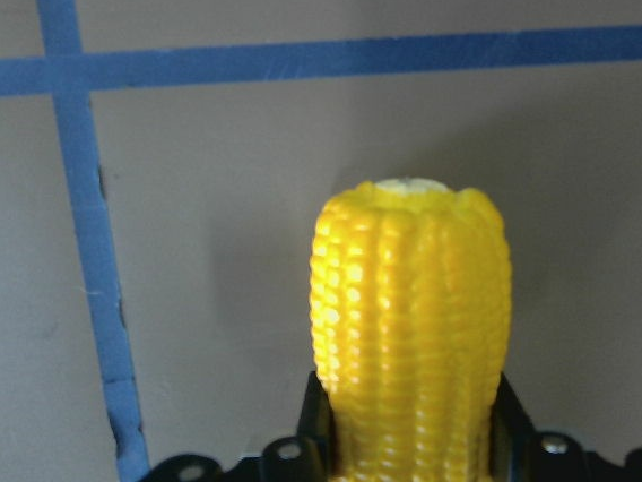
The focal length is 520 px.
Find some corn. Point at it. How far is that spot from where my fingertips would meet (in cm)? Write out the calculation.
Where the fingertips would meet: pixel (403, 400), depth ≈ 16.0 cm
Corn: pixel (411, 267), depth ≈ 11.7 cm
Forward = object depth - fingertip depth = 11.7 - 16.0 = -4.3 cm
Right of the fingertips ≈ -0.1 cm
Down from the fingertips ≈ -4.5 cm
Distance = √(forward² + right² + down²) = √((-4.3)² + (-0.1)² + (-4.5)²) = 6.2 cm
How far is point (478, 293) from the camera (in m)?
0.12
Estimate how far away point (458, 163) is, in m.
0.15
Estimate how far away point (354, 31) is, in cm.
14.5
